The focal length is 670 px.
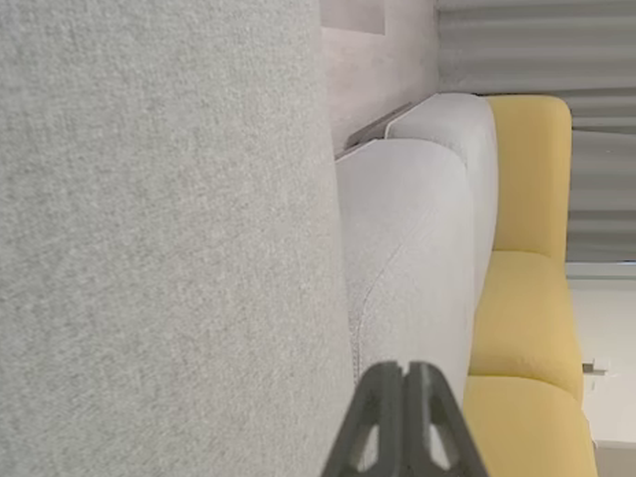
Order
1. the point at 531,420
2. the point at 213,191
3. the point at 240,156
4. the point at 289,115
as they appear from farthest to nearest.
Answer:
the point at 531,420 > the point at 289,115 > the point at 240,156 > the point at 213,191

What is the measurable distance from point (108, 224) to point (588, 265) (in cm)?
376.6

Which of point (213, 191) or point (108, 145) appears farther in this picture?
point (213, 191)

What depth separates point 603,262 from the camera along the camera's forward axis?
365.6 centimetres

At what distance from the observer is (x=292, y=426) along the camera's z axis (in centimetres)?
31.4

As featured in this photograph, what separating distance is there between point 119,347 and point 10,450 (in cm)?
4.5

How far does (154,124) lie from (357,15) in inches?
73.47

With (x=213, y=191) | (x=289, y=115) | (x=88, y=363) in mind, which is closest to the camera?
(x=88, y=363)

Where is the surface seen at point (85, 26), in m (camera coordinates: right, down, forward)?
(-0.060, -0.054, 0.189)

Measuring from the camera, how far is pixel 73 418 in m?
0.174

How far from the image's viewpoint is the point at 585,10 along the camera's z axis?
340.1 cm

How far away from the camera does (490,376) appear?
1.727 meters

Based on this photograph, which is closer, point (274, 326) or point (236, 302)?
point (236, 302)

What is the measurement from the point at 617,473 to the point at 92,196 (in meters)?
1.925

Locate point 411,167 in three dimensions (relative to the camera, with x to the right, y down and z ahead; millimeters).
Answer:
(172, -127, 1234)

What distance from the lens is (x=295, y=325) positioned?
32.8 centimetres

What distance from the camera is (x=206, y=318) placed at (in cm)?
24.1

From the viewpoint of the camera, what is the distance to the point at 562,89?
11.557 feet

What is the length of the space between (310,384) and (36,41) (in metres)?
0.220

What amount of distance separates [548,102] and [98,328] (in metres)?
2.868

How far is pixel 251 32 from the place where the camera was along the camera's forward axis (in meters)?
0.294

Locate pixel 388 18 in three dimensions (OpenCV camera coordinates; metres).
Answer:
(0.249, -0.750, 2.397)
